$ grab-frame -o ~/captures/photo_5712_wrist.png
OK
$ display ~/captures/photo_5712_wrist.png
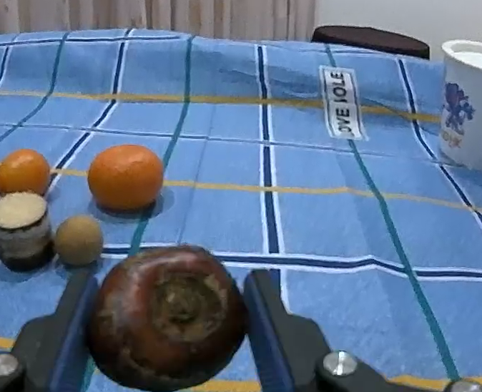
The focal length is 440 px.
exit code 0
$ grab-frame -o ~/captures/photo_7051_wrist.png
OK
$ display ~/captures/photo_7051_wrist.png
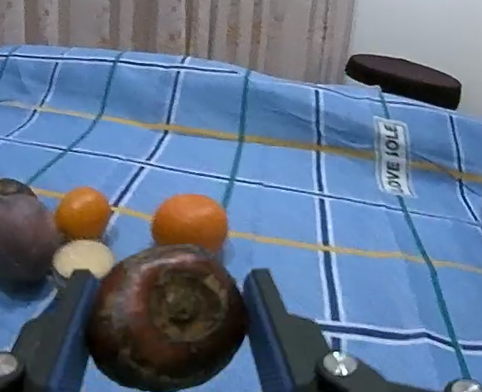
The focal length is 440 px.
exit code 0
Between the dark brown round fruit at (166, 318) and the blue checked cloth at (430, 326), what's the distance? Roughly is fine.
Around 19 centimeters.
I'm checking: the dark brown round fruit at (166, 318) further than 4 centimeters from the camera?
yes
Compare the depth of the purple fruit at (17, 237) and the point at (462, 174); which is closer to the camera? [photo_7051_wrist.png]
That would be the purple fruit at (17, 237).
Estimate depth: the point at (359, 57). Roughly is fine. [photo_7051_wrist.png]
212 centimeters.
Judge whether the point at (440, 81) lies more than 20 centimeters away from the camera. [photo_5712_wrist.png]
yes
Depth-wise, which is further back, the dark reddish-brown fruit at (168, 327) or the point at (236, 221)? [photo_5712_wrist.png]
It's the point at (236, 221).
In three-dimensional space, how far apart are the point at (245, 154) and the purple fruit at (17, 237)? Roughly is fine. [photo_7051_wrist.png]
I get 25 centimeters.
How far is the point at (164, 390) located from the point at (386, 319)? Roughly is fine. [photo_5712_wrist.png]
13 centimeters or so.
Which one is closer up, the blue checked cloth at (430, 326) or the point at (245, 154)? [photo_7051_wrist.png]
The blue checked cloth at (430, 326) sits closer.
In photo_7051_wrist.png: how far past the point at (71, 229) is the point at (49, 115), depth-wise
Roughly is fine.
Something like 19 centimeters.
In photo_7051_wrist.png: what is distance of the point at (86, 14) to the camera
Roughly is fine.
About 125 centimeters.
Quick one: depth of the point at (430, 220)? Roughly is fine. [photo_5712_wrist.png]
Roughly 27 centimeters.
